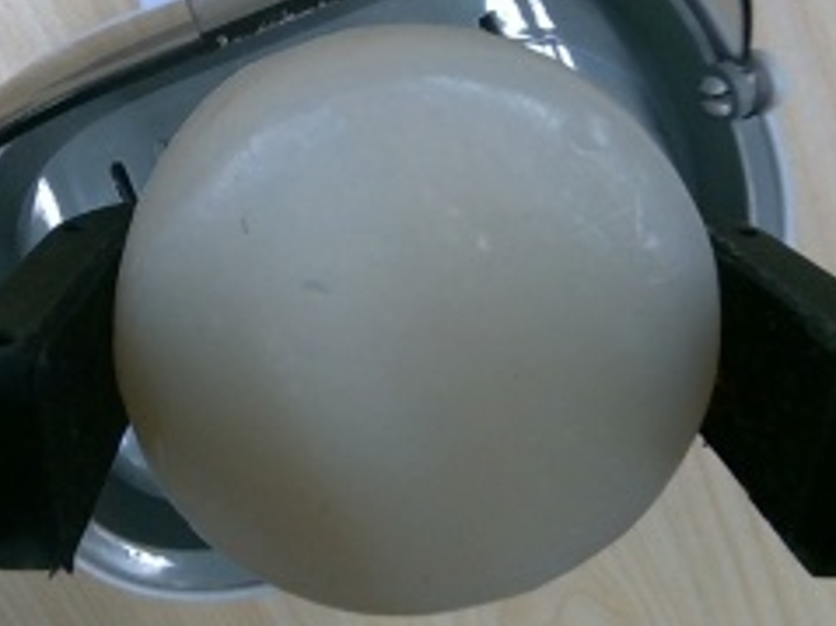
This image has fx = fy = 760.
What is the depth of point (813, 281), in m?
0.077
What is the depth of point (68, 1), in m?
0.142
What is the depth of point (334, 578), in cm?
8.0
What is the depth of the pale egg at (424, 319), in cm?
7.8
